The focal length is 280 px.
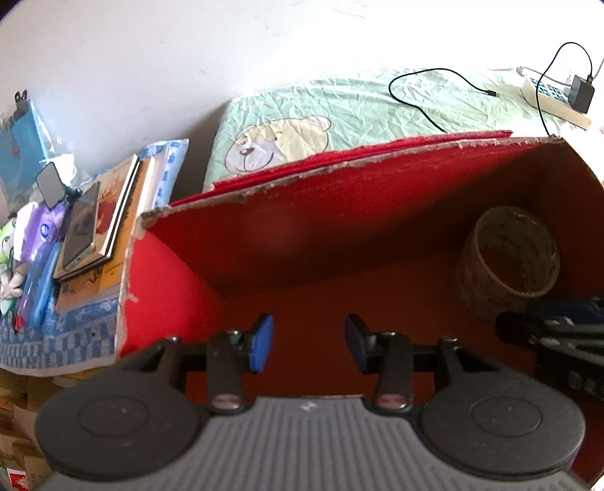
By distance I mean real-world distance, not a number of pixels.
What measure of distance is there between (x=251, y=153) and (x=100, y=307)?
0.938ft

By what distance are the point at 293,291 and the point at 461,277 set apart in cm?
14.1

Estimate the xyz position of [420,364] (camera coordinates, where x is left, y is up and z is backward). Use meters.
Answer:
(-0.040, -0.041, -0.091)

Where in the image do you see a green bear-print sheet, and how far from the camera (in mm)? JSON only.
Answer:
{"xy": [340, 113], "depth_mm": 383}

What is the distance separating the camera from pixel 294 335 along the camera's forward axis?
0.727 ft

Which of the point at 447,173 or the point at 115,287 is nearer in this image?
the point at 447,173

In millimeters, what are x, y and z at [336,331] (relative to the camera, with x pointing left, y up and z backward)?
(-20, -65, -218)

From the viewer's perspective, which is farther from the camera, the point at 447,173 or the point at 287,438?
the point at 447,173

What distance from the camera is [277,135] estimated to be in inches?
14.76

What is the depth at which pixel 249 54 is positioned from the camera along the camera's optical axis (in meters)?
0.406

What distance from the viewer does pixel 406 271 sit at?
0.766 feet

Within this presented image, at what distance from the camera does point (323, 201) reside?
0.156 metres

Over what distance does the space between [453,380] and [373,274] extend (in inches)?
6.90

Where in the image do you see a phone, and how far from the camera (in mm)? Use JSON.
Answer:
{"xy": [81, 227], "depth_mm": 320}

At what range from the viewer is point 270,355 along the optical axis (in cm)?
21.6

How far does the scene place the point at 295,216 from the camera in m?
0.163

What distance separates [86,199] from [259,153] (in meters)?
0.315

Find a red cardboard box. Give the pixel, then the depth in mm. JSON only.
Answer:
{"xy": [264, 234], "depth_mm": 173}

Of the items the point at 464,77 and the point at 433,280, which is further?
the point at 464,77

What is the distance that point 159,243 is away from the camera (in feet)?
0.509
